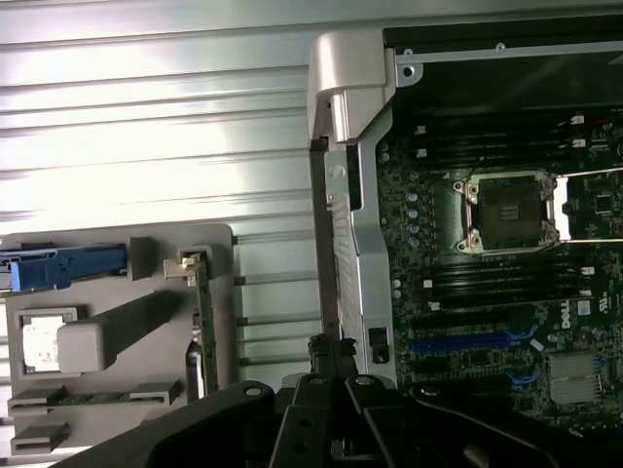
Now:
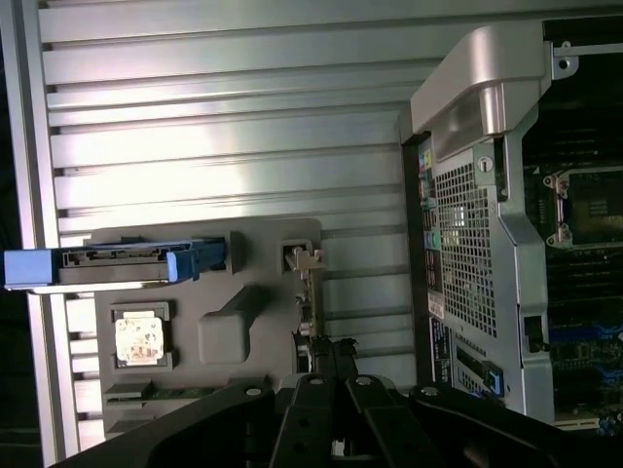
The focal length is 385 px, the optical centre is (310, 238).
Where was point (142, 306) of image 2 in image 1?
[51, 312]
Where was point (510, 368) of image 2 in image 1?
hidden
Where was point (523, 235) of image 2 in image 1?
[369, 244]
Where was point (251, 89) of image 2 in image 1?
[162, 94]
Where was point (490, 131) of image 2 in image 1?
[339, 138]
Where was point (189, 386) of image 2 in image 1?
[99, 391]
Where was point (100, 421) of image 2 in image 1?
[12, 427]
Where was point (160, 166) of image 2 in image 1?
[72, 171]
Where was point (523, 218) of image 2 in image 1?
[375, 227]
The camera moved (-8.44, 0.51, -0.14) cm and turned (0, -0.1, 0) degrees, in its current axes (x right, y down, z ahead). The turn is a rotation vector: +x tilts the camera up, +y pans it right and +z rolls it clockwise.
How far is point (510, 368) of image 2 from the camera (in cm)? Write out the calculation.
In image 1: hidden, so can't triangulate
Depth: about 21.8 cm
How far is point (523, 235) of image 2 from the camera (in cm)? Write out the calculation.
In image 1: (369, 244)
Lens distortion: small
Corrected for the turn = (369, 244) rotated by (0, 0.1, 0) degrees = (370, 244)
Parallax in x = 370 - 523 = -153 px
Pixels from centre = 370 - 310 = 60 px
Depth = (focal length * move right - pixels from centre * move ahead) / parallax = (385 * (-8.44) - 60 * (-0.14)) / (-153) = (-3249.4 - (-8.4)) / (-153) = -3241 / (-153) = 21.2 cm
